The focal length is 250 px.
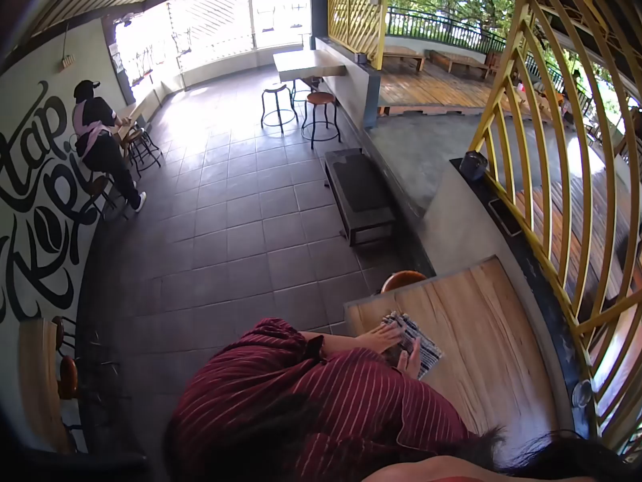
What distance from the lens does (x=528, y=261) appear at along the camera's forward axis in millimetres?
664

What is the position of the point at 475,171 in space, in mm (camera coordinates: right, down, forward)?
(630, -284, 834)

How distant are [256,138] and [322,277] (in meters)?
1.91

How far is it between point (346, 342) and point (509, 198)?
34.02 inches

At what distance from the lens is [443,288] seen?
2.365 feet

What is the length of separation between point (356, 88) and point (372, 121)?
32.8 centimetres

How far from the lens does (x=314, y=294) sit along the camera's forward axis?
5.053ft

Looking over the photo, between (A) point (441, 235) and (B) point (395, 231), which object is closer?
(A) point (441, 235)

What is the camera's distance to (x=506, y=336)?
609mm

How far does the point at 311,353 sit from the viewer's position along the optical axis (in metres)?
0.31

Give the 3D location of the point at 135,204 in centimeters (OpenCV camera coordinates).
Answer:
(-198.8, -37.5, 205.4)

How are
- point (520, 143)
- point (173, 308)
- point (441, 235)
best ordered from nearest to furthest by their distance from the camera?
point (520, 143), point (441, 235), point (173, 308)

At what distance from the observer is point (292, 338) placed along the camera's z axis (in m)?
0.36

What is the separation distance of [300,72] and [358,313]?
7.006ft

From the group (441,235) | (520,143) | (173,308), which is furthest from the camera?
(173,308)

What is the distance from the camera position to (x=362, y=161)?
6.220 ft

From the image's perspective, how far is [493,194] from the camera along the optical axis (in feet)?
2.75

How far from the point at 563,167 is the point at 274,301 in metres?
1.63

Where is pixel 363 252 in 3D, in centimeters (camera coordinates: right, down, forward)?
(30.4, 8.1, 173.2)

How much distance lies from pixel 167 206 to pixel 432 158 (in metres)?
2.45

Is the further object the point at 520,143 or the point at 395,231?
the point at 395,231

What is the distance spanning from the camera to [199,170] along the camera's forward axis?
2347 millimetres
